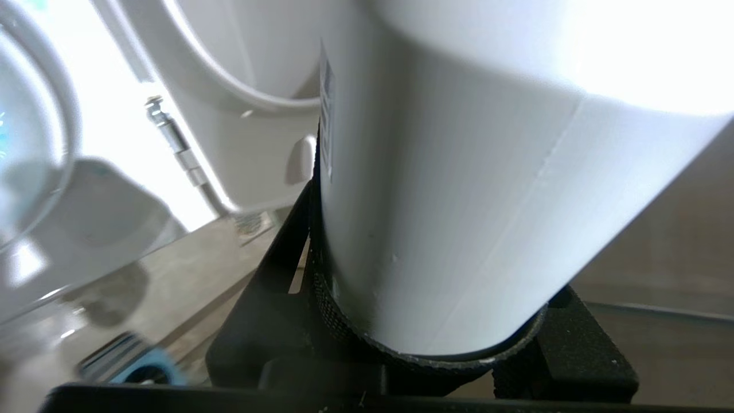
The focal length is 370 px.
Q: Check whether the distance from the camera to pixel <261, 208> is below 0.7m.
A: Yes
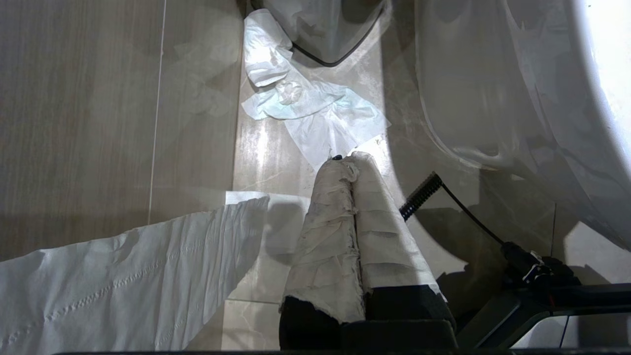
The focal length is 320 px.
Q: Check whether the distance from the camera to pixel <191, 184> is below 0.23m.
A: No
